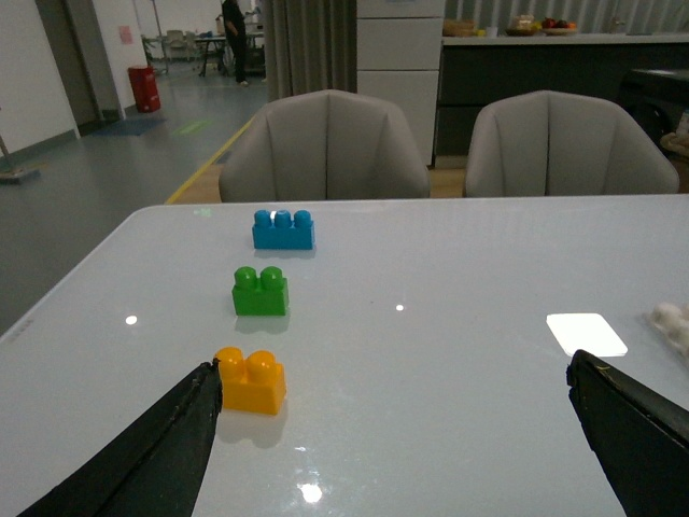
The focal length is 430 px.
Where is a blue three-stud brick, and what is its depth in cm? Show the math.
Position in the image: (281, 234)
Edges: (253, 229), (313, 229)
Span in pixels = 313 − 253 = 60 px
Physical span ≈ 9.7 cm
Distance = focal length × physical span / span in pixels = 430 × 9.7 / 60 = 69.5 cm
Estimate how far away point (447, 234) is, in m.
0.748
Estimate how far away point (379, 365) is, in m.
0.471
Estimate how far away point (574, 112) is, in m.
1.017
